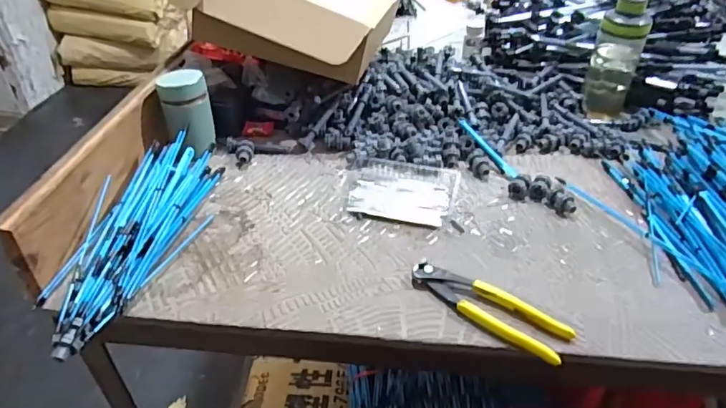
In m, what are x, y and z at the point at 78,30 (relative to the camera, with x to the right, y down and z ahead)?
(-1.284, -0.783, 2.298)

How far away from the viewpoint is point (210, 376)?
1.254 metres

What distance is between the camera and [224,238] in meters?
0.601

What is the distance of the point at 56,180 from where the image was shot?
1.731 feet

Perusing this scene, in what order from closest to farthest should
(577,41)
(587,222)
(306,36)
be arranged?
(587,222) → (306,36) → (577,41)

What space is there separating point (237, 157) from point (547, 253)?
16.98 inches

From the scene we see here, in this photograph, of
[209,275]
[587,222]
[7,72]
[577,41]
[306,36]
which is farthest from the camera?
[7,72]

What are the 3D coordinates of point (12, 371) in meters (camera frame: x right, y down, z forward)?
(-0.895, 0.427, 1.301)

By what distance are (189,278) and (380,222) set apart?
23.0 centimetres

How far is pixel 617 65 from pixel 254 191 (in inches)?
22.84

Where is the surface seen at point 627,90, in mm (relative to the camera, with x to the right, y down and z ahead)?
(407, -174, 783)

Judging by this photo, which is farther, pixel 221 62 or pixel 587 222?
pixel 221 62

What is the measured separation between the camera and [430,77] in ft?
2.628

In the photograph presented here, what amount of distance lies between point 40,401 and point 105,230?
994 millimetres

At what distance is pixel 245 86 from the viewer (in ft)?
2.536

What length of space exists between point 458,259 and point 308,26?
39.0 cm

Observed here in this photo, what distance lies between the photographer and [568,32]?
83.7 centimetres

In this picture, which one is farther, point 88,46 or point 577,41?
point 88,46

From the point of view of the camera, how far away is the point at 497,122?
77.1cm

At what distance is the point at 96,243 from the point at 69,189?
0.220 feet

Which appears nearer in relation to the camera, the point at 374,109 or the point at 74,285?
the point at 74,285

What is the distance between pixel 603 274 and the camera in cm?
55.6

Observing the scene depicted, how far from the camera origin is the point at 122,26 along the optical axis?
2.259m
